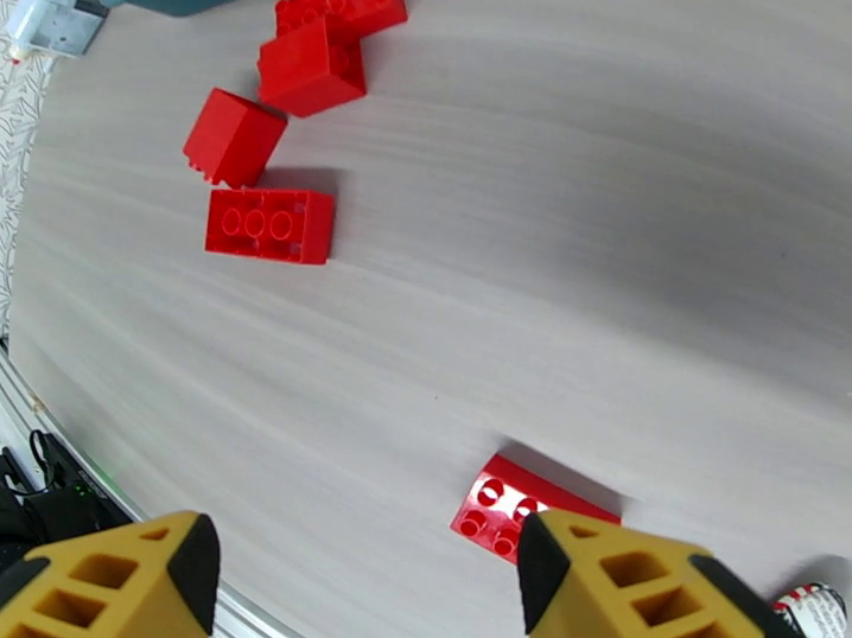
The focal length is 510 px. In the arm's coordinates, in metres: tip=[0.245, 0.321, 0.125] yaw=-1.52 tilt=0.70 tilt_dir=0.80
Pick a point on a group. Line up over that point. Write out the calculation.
Group: at (269, 224)
Spot straight below the gripper: (526, 419)
Error right in the image ~ -0.108 m
Error up in the image ~ 0.082 m
Image right, in the arm's axes = (cos(yaw), sin(yaw)) = (cos(-1.52), sin(-1.52)) = (0.051, -0.999)
Image up, in the arm's axes = (-sin(yaw), cos(yaw)) = (0.999, 0.051)
Move = error right * image right + error up * image up = -0.108 * (0.051, -0.999) + 0.082 * (0.999, 0.051) = (0.076, 0.112) m
New position = tip + move = (0.245, 0.321) + (0.076, 0.112) = (0.321, 0.433) m
Distance to move = sqrt(0.076**2 + 0.112**2) = 0.135 m
Lined up already (within 0.02 m)? 0.135 >= 0.02, so no
